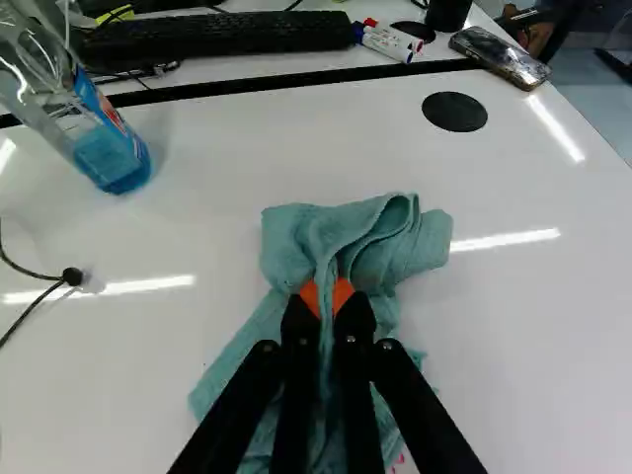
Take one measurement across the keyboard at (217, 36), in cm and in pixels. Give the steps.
Real size ≈ 45.6 cm
Endpoints: (76, 50), (353, 24)
Size in the image = √((353 − 76)² + (50 − 24)²) = 278 px
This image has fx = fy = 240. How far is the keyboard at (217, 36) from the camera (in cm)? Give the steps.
Distance from the camera = focal length × real size / size in the image = 240 × 45.6 / 278 = 39.4 cm
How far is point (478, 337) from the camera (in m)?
0.200
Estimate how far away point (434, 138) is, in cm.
30.9
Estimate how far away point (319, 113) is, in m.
0.334
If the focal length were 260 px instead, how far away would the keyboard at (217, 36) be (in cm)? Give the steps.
Distance from the camera = focal length × real size / size in the image = 260 × 45.6 / 278 = 42.6 cm
